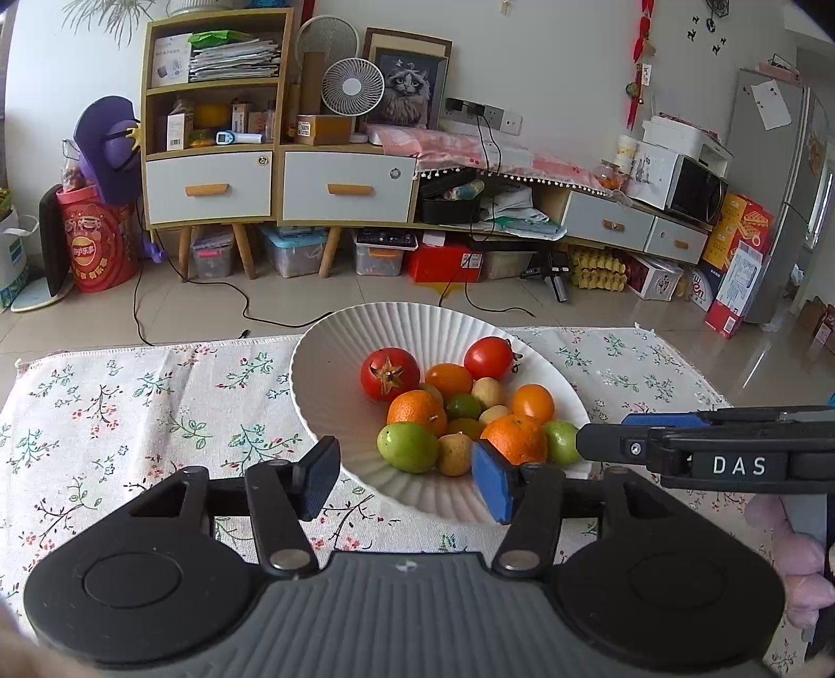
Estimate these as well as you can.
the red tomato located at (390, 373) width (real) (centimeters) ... 4
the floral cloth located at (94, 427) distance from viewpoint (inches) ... 9
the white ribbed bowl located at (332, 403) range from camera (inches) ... 9
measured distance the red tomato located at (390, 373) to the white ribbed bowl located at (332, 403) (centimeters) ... 4
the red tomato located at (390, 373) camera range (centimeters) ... 24
